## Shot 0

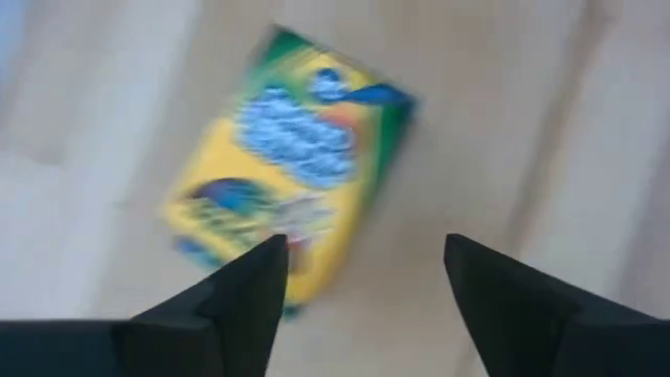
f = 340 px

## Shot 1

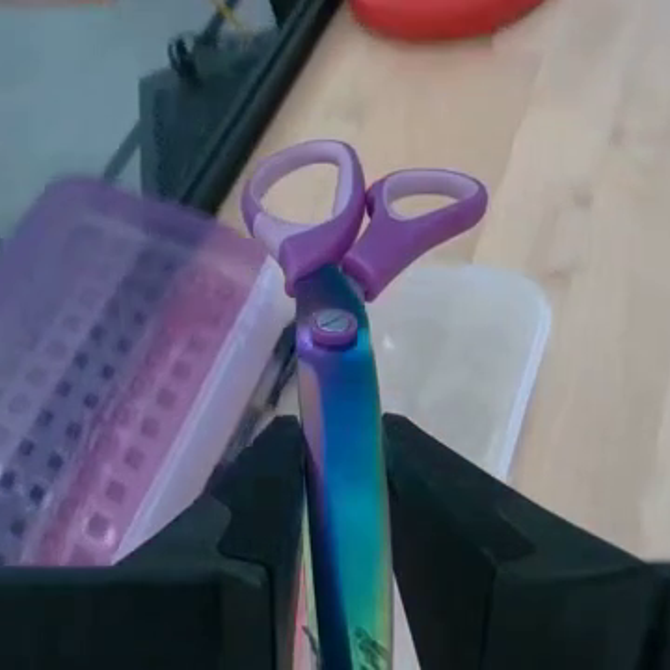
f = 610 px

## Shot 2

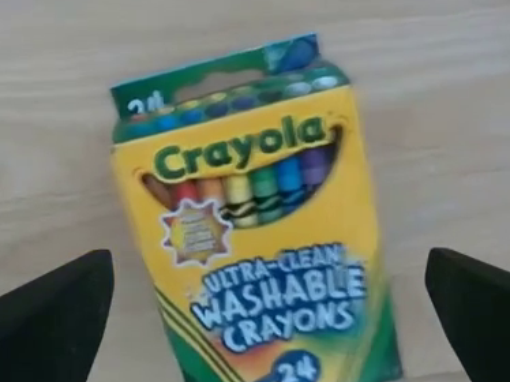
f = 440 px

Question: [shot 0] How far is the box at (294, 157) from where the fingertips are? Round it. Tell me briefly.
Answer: Approximately 5 cm.

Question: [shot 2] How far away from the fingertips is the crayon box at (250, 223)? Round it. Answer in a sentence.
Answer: I'd put it at 3 cm.

